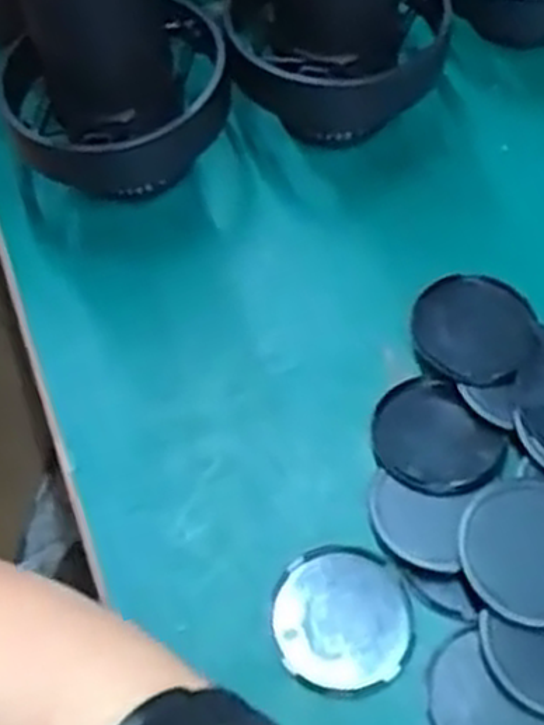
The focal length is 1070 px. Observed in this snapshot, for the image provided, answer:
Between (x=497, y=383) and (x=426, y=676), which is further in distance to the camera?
(x=497, y=383)

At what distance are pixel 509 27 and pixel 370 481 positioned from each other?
0.756 feet

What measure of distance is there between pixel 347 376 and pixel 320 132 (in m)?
0.118

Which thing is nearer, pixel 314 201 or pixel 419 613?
pixel 419 613

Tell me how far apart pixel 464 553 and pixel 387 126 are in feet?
0.676

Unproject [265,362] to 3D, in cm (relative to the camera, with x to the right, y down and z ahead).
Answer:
(-0.3, -0.1, 44.4)

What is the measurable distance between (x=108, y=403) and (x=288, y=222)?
4.65 inches

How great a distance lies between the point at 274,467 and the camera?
42.2 cm

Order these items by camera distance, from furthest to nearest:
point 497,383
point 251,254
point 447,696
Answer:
1. point 251,254
2. point 497,383
3. point 447,696

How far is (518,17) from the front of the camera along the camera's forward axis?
0.485 m

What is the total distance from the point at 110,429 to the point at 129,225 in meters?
0.102

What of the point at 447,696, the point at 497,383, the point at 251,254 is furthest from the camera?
the point at 251,254

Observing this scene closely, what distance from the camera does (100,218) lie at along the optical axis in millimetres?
481

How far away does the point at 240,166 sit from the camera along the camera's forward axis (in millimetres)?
493

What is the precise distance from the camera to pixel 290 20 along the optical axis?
0.465 meters

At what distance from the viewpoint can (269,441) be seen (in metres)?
0.427

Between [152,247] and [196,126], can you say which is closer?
[196,126]

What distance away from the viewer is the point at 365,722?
37.6 centimetres

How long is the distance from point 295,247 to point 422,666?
0.184 m

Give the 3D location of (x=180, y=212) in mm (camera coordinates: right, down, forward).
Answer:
(-42, -69, 483)

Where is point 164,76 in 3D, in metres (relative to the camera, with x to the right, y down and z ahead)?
(-0.046, -0.123, 0.449)

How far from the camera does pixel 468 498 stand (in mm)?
399

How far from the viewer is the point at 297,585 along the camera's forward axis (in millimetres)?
399
